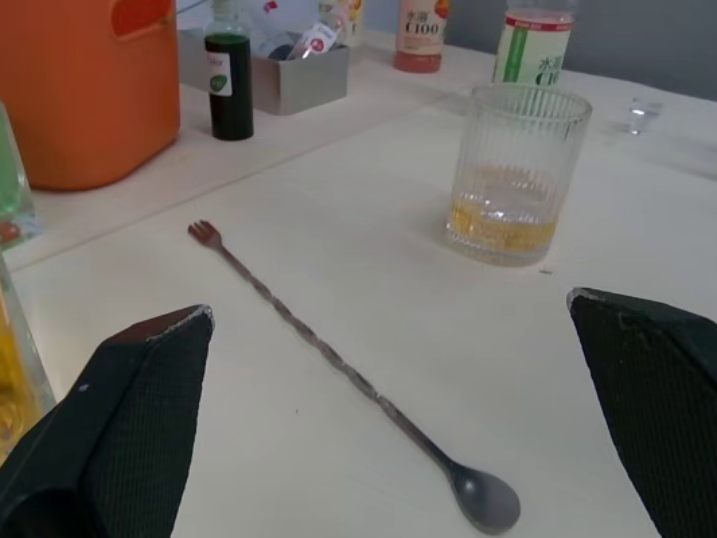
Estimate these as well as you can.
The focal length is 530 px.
Of the two, the spot at (384, 280) and the spot at (420, 227), the farther is the spot at (420, 227).
The camera sees the spot at (6, 423) at a depth of 17 centimetres.
Looking through the camera, the spot at (117, 23) is about 34 centimetres away.
From the camera's viewpoint, the farther of the spot at (293, 80) and the spot at (542, 214) is the spot at (293, 80).
The distance from the camera to the spot at (254, 66) is 51 centimetres.
The estimated distance from the spot at (6, 423) to the spot at (254, 66) is 42 centimetres.
